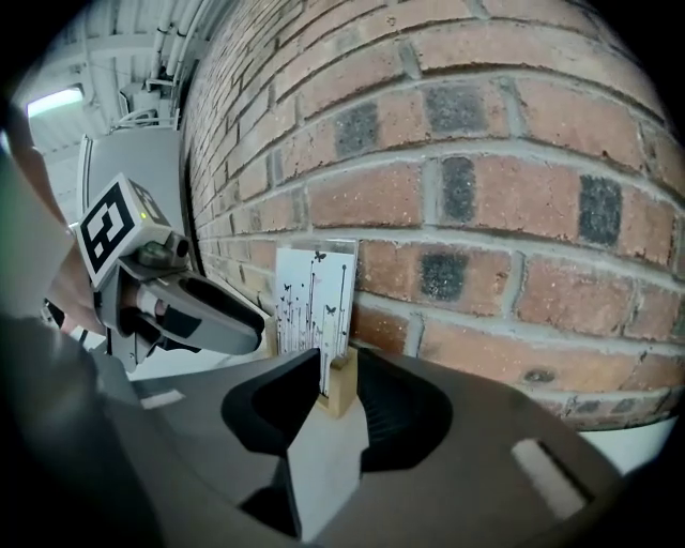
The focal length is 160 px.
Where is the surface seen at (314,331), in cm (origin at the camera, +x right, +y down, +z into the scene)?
(-2.2, 5.0, 12.8)

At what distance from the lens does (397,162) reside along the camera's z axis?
0.099m

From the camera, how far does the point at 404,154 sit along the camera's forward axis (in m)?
0.095

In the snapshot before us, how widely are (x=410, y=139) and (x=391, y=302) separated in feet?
0.416

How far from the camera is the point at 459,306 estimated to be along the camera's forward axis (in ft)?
0.332

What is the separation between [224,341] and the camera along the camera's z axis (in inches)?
4.09

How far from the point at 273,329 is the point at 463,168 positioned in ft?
0.706

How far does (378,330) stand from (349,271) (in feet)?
0.264

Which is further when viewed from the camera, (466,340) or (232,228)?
(232,228)

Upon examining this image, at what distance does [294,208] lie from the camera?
17.4cm

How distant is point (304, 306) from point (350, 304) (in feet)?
0.151

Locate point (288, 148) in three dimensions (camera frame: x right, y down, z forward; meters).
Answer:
(-0.061, -0.141, 0.154)

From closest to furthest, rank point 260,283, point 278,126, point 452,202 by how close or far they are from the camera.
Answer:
point 452,202
point 278,126
point 260,283

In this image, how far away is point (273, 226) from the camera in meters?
0.210

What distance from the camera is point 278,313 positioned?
0.516 feet

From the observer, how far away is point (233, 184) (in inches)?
10.37

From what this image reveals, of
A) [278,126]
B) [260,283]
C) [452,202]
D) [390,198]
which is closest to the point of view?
[452,202]

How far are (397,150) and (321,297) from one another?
0.122m

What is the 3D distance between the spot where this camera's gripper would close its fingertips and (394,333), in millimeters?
67

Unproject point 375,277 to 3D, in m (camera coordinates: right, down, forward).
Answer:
(0.029, 0.006, 0.138)

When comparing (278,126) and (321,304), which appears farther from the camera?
(278,126)

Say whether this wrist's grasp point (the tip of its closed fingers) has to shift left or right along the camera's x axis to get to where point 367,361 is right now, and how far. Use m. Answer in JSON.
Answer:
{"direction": "right", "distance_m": 0.023}

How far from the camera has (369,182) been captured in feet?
0.381

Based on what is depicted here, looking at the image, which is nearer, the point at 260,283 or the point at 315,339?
the point at 315,339

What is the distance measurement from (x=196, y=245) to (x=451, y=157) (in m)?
1.184

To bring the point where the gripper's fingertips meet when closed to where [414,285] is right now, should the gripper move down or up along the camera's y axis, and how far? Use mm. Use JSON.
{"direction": "up", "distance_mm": 42}

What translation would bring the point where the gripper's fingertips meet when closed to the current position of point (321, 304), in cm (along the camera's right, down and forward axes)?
(-0.8, -2.7, 1.4)
